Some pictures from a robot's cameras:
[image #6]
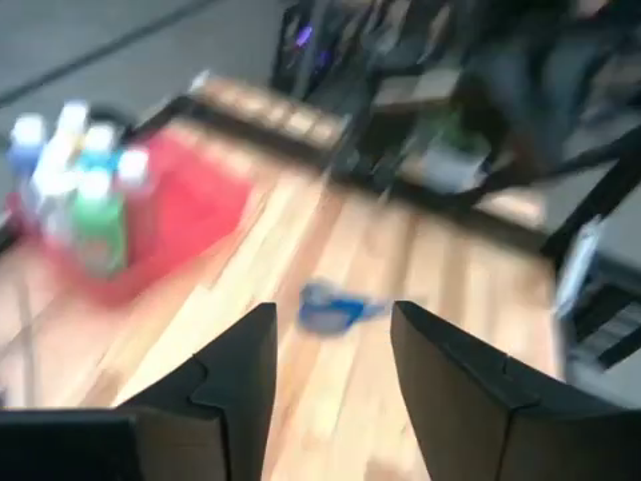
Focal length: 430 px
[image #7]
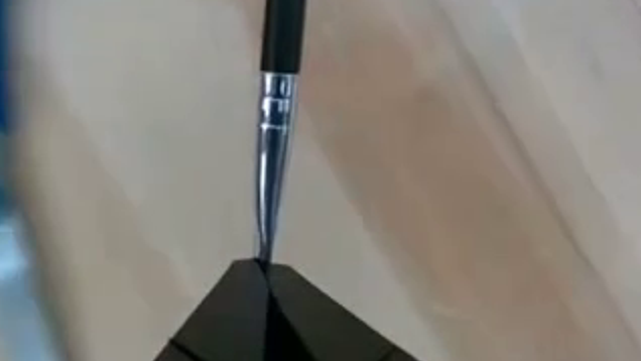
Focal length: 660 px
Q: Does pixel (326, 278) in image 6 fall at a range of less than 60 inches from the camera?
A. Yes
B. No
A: A.
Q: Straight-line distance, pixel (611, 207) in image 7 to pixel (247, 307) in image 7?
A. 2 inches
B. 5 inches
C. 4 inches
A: C.
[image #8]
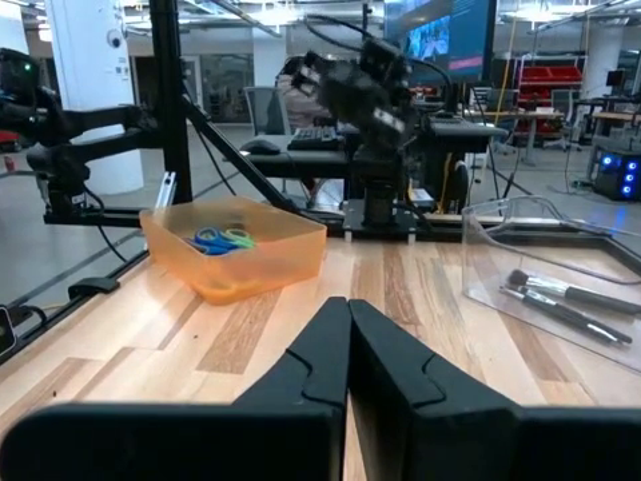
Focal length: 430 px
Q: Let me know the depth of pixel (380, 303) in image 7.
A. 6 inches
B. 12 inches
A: A.
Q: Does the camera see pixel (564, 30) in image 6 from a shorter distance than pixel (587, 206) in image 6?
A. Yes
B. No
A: A.
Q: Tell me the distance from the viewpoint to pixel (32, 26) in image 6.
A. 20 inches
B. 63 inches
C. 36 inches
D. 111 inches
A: D.
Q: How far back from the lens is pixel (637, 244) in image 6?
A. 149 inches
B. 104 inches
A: B.
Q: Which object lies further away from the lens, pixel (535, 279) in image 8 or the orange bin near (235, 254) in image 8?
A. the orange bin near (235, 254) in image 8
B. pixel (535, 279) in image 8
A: B.
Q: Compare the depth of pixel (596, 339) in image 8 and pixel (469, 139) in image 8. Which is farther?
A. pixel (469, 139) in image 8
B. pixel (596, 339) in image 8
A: A.
